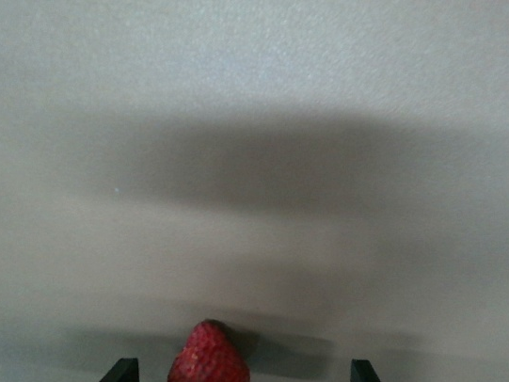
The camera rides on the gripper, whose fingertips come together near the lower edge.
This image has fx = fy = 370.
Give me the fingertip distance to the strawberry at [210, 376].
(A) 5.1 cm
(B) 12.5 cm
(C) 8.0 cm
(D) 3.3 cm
(D)

